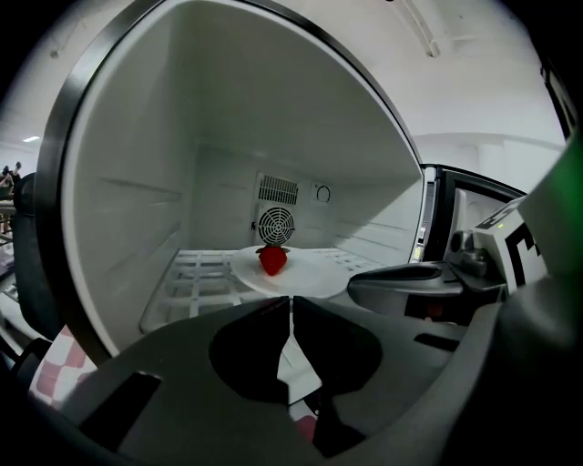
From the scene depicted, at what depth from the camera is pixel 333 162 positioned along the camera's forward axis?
21.8cm

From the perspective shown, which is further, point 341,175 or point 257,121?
point 341,175

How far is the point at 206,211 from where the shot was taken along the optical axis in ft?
0.67

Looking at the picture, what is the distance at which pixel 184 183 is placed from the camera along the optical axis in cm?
16.0

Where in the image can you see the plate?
[313,272]

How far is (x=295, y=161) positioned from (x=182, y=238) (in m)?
0.23

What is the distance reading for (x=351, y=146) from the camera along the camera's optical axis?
157 mm

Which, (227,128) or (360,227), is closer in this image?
(227,128)

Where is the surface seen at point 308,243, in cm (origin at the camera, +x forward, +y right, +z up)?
(33.7, 4.3, -3.0)

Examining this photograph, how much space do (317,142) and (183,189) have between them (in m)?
0.20

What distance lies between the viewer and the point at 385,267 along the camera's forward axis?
241 millimetres

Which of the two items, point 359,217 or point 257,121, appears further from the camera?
point 359,217

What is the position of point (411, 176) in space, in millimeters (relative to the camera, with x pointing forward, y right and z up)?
(190, 216, 99)

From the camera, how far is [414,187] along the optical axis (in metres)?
0.20

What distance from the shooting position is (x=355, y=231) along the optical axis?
30.6 cm

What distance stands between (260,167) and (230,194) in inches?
2.99

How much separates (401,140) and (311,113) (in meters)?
0.11

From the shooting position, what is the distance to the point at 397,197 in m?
0.23

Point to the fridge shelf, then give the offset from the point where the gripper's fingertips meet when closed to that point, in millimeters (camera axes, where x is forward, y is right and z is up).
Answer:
(197, 272), offset (29, -117, 5)
